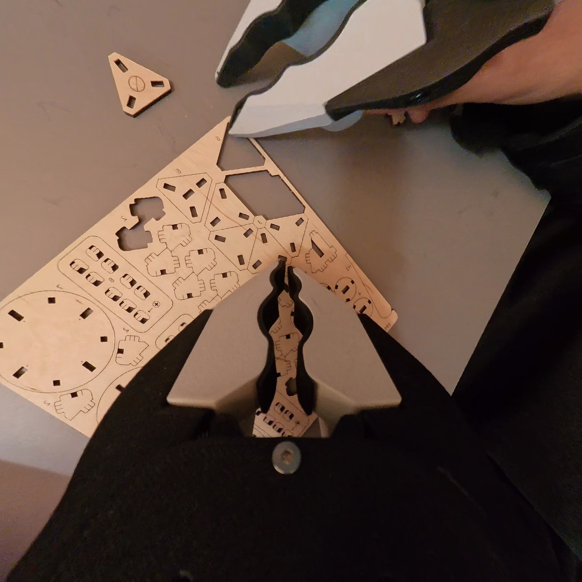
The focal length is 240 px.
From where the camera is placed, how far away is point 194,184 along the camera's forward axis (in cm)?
14.3

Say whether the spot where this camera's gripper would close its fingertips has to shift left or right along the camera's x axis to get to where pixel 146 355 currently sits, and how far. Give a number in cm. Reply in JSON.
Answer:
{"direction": "left", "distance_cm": 8.3}

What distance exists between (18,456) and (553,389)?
37.3 cm

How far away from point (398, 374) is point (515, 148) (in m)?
0.240

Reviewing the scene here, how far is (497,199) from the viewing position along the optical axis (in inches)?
8.70

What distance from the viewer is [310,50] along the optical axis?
5.59 inches

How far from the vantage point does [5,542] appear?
0.127 m

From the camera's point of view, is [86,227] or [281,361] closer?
[86,227]

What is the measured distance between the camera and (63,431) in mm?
132

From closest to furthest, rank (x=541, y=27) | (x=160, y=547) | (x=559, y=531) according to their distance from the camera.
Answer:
(x=160, y=547), (x=541, y=27), (x=559, y=531)

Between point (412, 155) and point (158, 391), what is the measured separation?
0.224 metres

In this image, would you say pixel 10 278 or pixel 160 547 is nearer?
pixel 160 547

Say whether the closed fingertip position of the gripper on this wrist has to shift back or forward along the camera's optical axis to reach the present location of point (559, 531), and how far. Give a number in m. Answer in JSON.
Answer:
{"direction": "forward", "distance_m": 0.042}

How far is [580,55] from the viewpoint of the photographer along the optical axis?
112 millimetres

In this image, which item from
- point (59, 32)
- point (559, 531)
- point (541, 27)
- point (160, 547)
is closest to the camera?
point (160, 547)

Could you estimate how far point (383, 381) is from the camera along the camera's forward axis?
7.0 cm

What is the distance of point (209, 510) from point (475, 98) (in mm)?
200

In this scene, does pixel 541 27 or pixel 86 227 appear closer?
pixel 541 27

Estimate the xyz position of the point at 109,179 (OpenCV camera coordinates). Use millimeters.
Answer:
(-98, -60, 132)

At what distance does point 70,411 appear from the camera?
0.131 meters

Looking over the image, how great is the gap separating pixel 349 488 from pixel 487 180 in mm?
271

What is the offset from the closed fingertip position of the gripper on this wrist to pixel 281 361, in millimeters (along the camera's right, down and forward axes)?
(-6, 62, 14)

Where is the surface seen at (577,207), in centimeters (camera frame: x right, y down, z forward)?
(27.1, -7.9, 23.1)

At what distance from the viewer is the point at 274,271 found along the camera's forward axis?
12.4cm

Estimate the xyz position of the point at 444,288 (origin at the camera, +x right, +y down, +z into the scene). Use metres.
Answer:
(0.131, -0.002, 0.209)

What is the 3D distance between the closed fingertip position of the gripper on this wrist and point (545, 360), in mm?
246

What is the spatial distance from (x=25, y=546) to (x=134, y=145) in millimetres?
223
